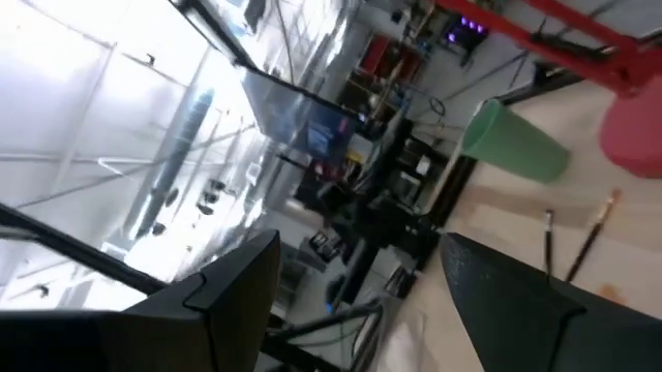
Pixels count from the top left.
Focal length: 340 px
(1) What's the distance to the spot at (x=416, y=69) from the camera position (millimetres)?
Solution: I'd say 5992 millimetres.
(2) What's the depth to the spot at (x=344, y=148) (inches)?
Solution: Its depth is about 52.4 inches.
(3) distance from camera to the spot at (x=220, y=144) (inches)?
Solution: I'd say 171.6 inches.
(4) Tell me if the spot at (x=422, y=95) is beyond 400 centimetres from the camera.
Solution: yes
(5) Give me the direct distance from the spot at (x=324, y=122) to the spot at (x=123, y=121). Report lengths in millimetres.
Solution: Around 2763 millimetres.
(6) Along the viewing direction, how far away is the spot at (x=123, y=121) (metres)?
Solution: Maybe 3.119 metres.
